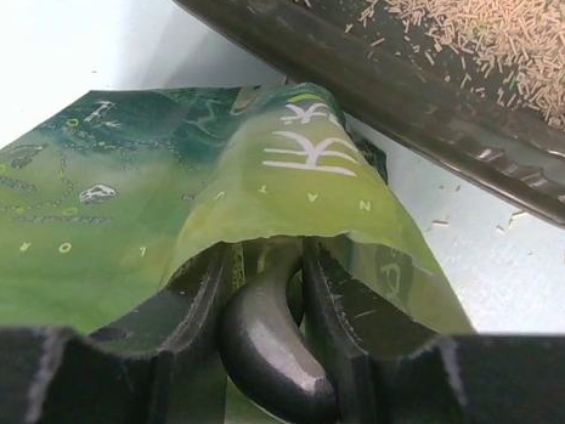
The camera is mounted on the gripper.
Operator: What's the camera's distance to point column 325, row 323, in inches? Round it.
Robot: 3 inches
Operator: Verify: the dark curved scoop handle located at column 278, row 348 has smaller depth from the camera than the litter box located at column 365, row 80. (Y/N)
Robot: Y
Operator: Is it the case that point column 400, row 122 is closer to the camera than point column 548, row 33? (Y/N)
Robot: Y
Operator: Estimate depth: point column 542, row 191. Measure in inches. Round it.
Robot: 9 inches
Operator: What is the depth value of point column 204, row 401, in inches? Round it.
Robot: 3 inches
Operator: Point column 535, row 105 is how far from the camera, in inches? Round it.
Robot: 12 inches
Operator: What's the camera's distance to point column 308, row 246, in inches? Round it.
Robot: 5 inches
